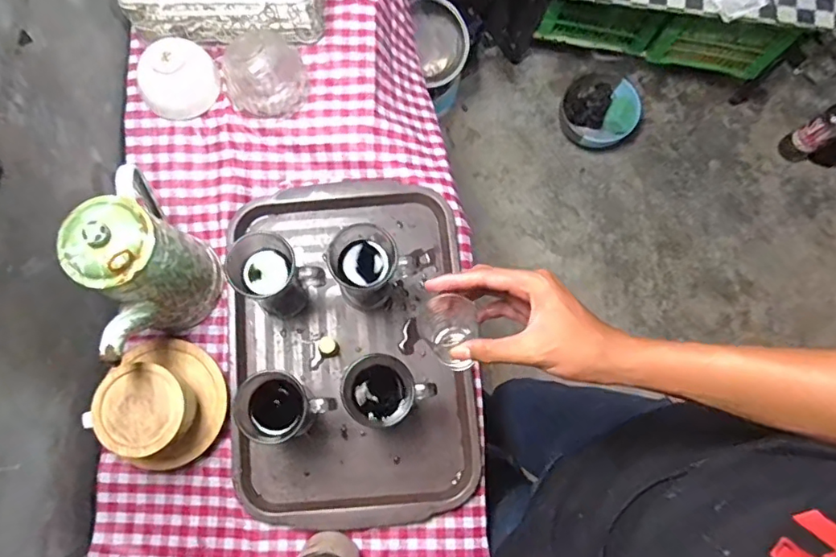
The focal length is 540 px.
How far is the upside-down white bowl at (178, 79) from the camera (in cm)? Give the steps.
Edges: (177, 37), (177, 123)
True size ≈ 11.7 cm
Size in the image = 123 − 37 = 86 px
Depth = focal length × true size / size in the image = 540 × 11.7 / 86 = 73.5 cm
